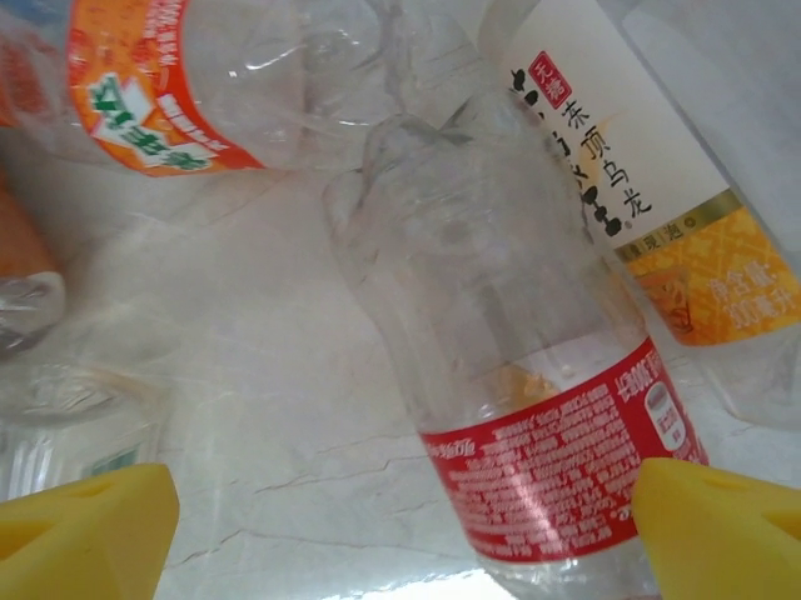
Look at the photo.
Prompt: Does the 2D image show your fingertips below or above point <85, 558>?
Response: above

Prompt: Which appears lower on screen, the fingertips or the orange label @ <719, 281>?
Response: the fingertips

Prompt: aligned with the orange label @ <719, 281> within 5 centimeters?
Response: no

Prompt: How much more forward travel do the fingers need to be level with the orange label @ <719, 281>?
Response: 2.6 centimeters

